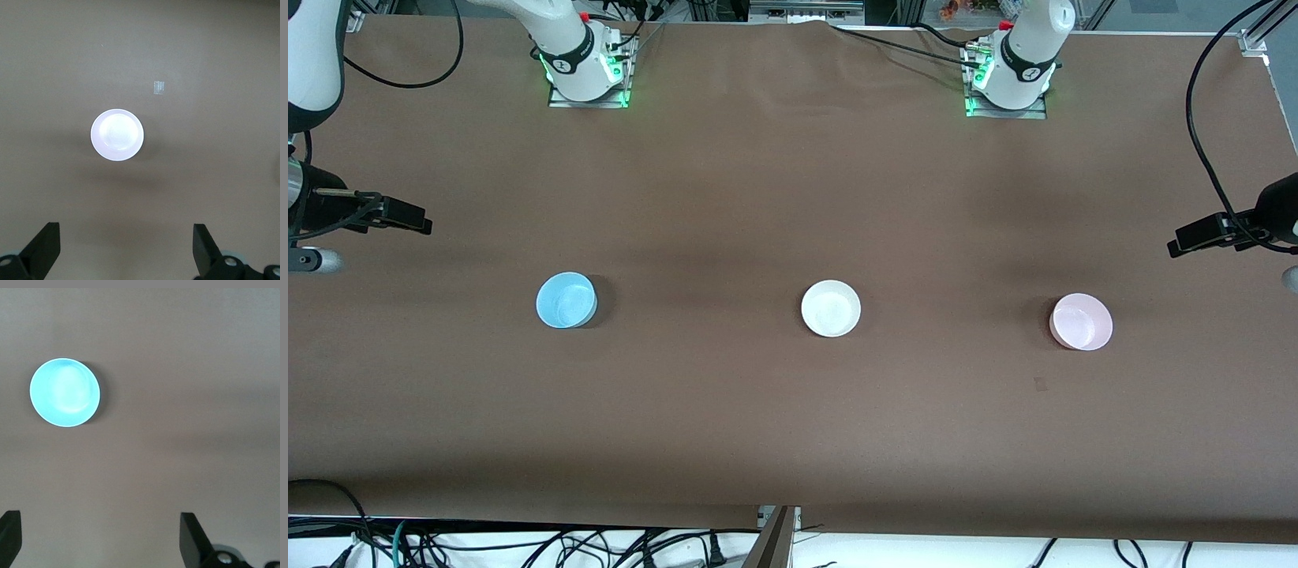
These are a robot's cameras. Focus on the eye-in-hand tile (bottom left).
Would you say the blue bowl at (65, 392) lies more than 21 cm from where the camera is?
Yep
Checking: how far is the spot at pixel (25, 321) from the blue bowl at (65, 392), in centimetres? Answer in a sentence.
A straight line from the spot at pixel (25, 321) to the blue bowl at (65, 392) would be 14.3 cm long.
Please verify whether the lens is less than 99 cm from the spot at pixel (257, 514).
Yep
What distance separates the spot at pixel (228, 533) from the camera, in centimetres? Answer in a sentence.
In camera coordinates, the spot at pixel (228, 533) has a depth of 61.0 cm.
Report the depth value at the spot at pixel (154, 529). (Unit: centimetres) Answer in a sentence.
The camera sees the spot at pixel (154, 529) at a depth of 59.9 cm.
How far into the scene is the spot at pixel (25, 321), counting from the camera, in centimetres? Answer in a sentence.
The spot at pixel (25, 321) is at a depth of 45.8 cm.
